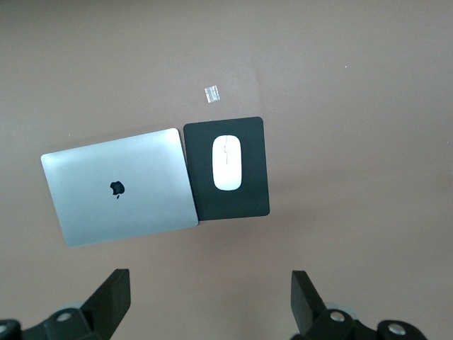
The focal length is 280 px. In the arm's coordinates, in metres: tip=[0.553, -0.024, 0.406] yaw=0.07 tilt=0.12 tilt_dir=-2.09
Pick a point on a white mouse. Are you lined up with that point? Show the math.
White mouse: at (227, 162)
Going straight down, the gripper lands at: (236, 167)
Gap right in the image: about -0.017 m
Gap up in the image: about 0.010 m
Image right, in the arm's axes = (cos(yaw), sin(yaw)) = (cos(0.07), sin(0.07)) = (0.998, 0.070)
Image up, in the arm's axes = (-sin(yaw), cos(yaw)) = (-0.070, 0.998)
Move = gap right * image right + gap up * image up = -0.017 * (0.998, 0.070) + 0.010 * (-0.070, 0.998) = (-0.018, 0.009) m
New position = tip + move = (0.553, -0.024) + (-0.018, 0.009) = (0.535, -0.015) m
Length of the move = sqrt((-0.018)^2 + 0.009^2) = 0.02012 m
Lined up (within 0.02 m)? 0.02012 >= 0.02, so no
